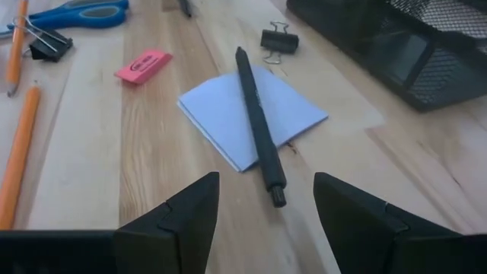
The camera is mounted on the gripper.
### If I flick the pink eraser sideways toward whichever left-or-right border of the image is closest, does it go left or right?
left

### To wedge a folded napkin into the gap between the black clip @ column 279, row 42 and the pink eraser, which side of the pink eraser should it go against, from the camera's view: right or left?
right

